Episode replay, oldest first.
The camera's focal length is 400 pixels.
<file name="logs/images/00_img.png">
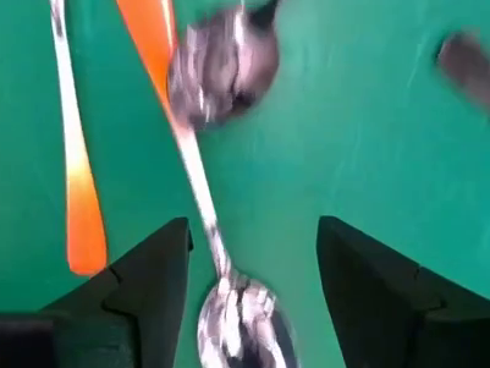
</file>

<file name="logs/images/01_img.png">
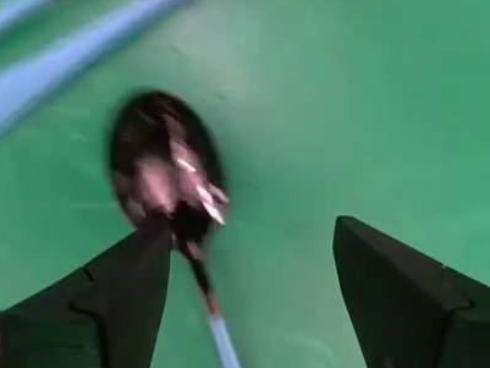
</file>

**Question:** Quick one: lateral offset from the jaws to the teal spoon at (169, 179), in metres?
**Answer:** left: 0.023 m

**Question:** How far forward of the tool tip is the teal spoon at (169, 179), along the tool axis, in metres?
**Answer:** 0.019 m

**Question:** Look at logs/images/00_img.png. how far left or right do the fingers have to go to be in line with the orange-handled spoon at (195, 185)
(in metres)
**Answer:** left: 0.016 m

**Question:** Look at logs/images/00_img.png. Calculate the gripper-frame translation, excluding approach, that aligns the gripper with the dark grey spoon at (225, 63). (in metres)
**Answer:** left: 0.004 m and up: 0.039 m

